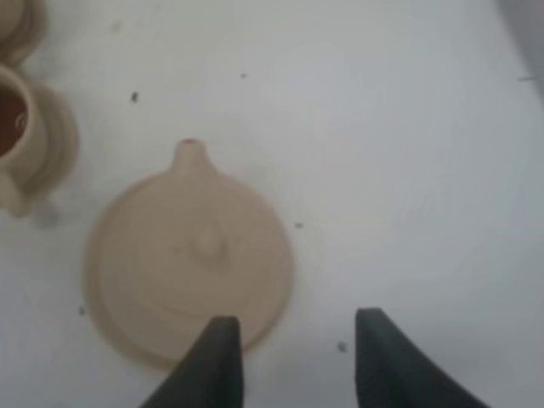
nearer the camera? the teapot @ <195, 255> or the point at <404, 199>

The teapot @ <195, 255> is closest.

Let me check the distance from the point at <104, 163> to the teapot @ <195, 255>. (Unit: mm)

roughly 72 millimeters

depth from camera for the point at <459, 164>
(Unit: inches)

It's roughly 13.5 inches from the lens.

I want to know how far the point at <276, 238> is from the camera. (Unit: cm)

The camera is 29.1 centimeters from the point at <276, 238>.

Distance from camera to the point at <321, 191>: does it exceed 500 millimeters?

No

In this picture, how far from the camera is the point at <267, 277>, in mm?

Its depth is about 285 millimeters.

